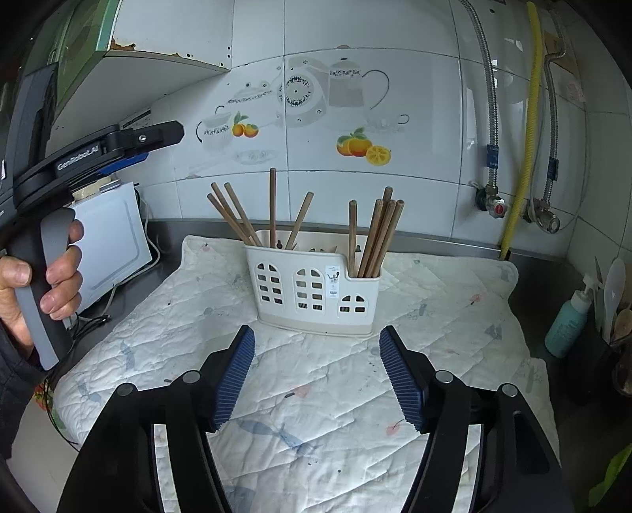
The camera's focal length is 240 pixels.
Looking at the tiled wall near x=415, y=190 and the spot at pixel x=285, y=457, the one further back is the tiled wall near x=415, y=190.
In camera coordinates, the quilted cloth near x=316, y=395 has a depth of 27.5 cm.
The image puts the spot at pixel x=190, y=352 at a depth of 32.9 cm.
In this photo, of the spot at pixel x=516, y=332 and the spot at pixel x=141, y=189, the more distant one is the spot at pixel x=141, y=189.
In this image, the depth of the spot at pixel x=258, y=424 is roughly 23.6 cm.
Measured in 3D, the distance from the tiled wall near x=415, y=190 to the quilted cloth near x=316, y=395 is 37.5 cm.
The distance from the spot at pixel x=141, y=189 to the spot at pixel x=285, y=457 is 78.6 cm.
